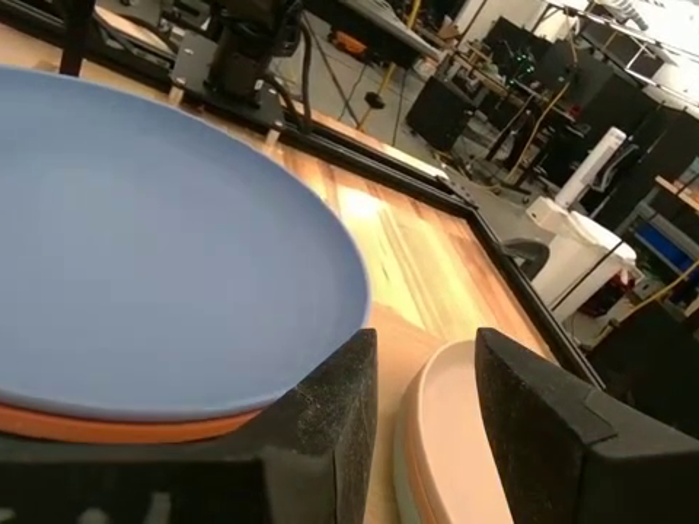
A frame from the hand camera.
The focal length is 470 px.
Any idea how far the surface at (583, 322) is from the surface at (644, 383) in m?
Answer:
0.745
Point to a blue plate, then give the depth in m. Don't guess: give "unknown" if it isn't shown.
Answer:
(114, 262), 0.226 metres
